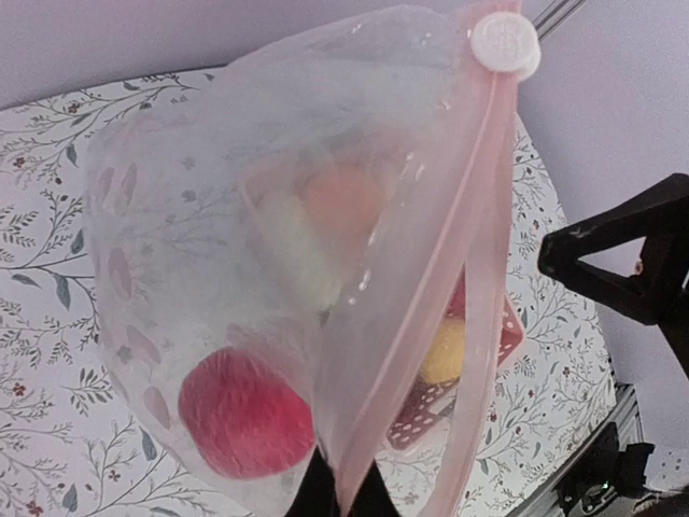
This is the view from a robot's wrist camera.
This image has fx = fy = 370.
### Need to know the nearer one: the surface at (x=350, y=472) or the surface at (x=613, y=459).
Options: the surface at (x=350, y=472) | the surface at (x=613, y=459)
the surface at (x=350, y=472)

### Relative to the camera, is the surface at (x=152, y=337) nearer than the surface at (x=591, y=360)?
Options: No | Yes
Yes

### So how far away from us is the surface at (x=143, y=401) in this picture?
Options: 295 millimetres | 143 millimetres | 69 millimetres
295 millimetres

### Camera-to-surface at (x=146, y=74) range?
Options: 825 millimetres | 569 millimetres | 270 millimetres | 392 millimetres
392 millimetres

### Could you estimate how far the surface at (x=126, y=492) is from the camera?
Options: 260 millimetres | 177 millimetres | 120 millimetres | 82 millimetres
260 millimetres

### how far between the surface at (x=126, y=492) and the surface at (x=146, y=74)
Options: 294 millimetres | 793 millimetres | 483 millimetres | 1304 millimetres
483 millimetres

### How long would a straight line from the surface at (x=143, y=401) to the surface at (x=591, y=360) be?
Options: 676 millimetres | 335 millimetres | 1361 millimetres | 166 millimetres
676 millimetres

